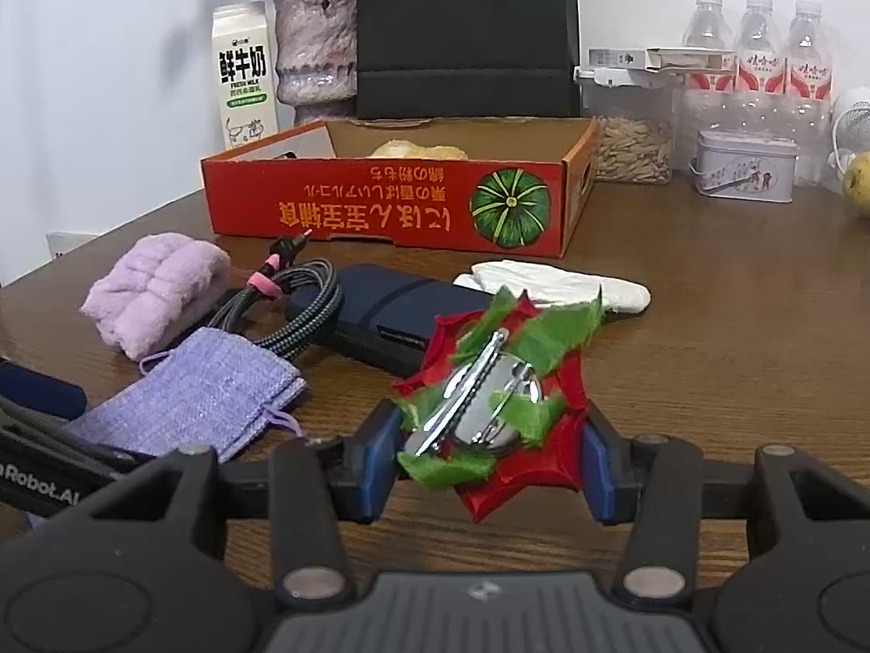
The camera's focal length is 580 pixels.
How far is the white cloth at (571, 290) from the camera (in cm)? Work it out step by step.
Physical size ≈ 10.6 cm
Opposite edges: (471, 272), (647, 304)
Apparent size = √((647 − 471)² + (304 − 272)²) = 179 px
Distance = focal length × physical size / apparent size = 580 × 10.6 / 179 = 34.3 cm
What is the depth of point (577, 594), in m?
0.054
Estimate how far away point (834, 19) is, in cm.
56.7
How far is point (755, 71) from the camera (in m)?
0.579
